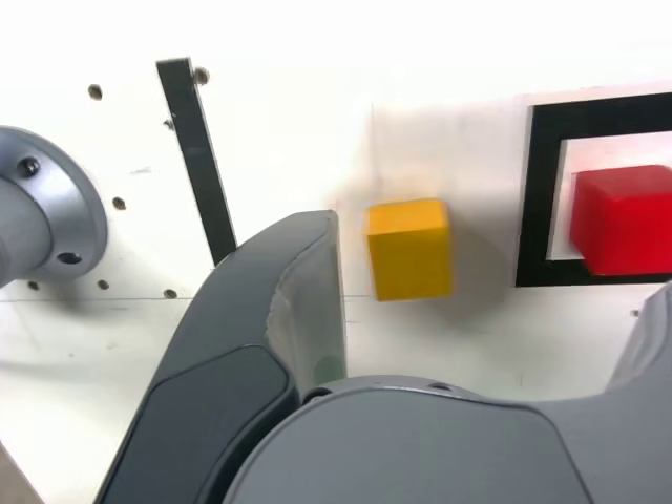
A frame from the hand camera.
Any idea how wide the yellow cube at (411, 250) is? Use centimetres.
4.1 centimetres wide.
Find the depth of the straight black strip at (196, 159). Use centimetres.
Close to 23.9 centimetres.
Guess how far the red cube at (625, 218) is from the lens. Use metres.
It's about 0.180 metres away.
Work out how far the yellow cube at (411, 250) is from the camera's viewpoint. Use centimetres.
Maybe 20.4 centimetres.
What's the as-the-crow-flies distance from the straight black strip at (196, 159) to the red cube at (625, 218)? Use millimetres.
About 221 millimetres.
